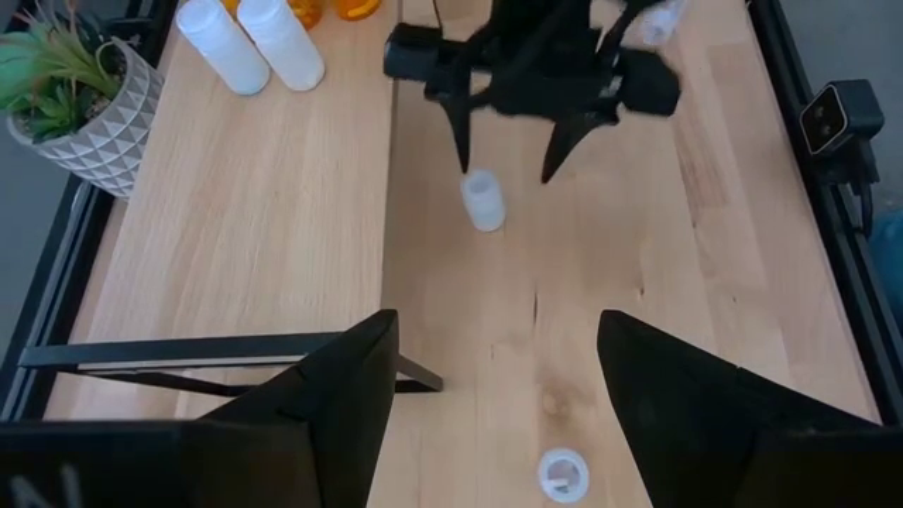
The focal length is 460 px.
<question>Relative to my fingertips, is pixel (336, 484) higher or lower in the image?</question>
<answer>lower</answer>
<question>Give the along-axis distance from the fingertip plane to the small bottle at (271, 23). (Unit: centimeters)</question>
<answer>21.9 cm</answer>
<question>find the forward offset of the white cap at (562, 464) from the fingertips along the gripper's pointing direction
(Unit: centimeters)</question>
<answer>16.6 cm</answer>
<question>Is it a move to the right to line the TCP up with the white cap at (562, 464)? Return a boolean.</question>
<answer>true</answer>
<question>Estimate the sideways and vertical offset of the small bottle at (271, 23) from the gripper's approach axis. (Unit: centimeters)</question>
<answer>left by 12.6 cm, then up by 9.7 cm</answer>
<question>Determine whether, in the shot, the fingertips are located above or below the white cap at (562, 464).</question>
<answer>above</answer>
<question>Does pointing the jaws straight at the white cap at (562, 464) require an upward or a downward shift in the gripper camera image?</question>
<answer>down</answer>
